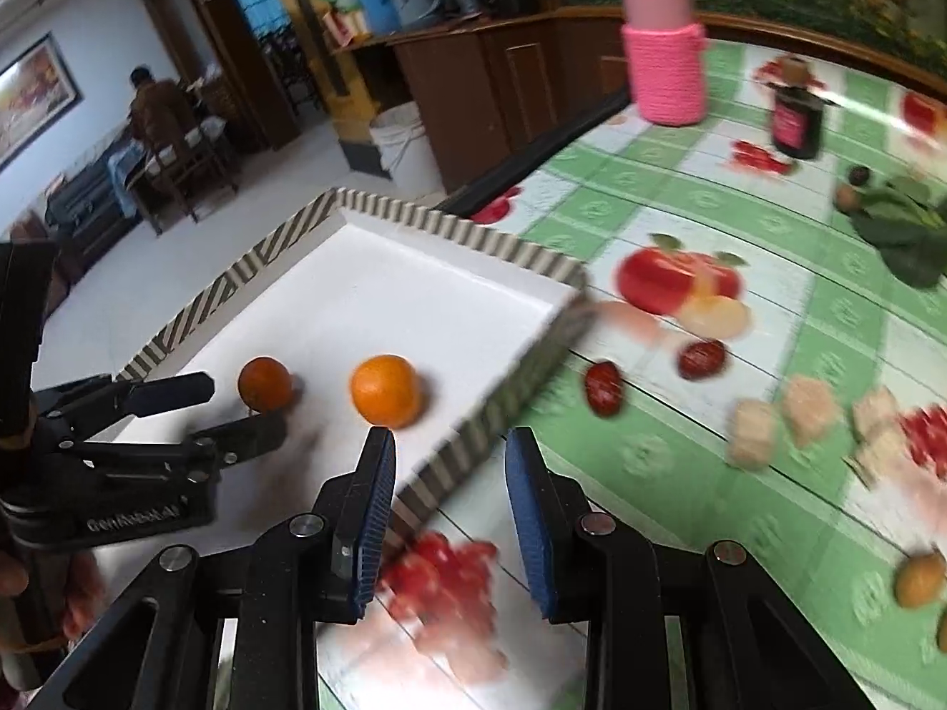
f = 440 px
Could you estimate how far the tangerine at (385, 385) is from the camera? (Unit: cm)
Estimated at 19.6cm.
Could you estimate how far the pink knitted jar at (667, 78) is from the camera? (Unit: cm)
Estimated at 32.5cm.
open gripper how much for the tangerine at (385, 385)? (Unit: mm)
Close to 32mm.
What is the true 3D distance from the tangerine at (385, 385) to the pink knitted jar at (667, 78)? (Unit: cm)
approx 37.5cm
